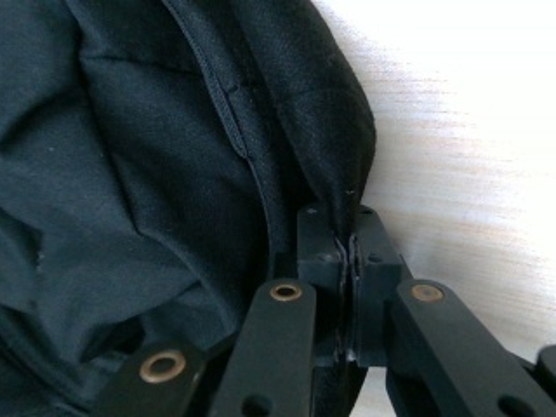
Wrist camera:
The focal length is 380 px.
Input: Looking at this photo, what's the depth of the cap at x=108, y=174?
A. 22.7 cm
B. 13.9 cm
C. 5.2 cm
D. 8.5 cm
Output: D
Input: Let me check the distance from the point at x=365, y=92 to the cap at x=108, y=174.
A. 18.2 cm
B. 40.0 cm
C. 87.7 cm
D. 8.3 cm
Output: D
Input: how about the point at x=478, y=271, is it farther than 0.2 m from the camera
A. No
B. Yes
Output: A
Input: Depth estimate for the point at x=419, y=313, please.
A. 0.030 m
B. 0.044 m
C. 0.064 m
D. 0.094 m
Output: C
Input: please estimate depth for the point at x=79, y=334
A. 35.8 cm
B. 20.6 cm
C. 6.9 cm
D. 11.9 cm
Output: D
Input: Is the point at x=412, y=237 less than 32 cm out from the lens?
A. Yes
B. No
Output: A
